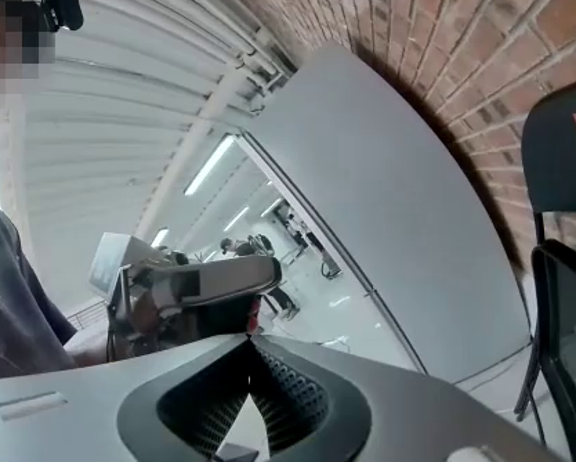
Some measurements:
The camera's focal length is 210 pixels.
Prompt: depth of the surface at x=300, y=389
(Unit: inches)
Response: Maybe 2.8 in.

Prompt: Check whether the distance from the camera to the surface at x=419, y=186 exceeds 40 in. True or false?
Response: False

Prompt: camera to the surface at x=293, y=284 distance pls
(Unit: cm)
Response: Roughly 402.6 cm from the viewpoint.

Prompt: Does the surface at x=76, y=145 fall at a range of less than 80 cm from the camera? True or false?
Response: False

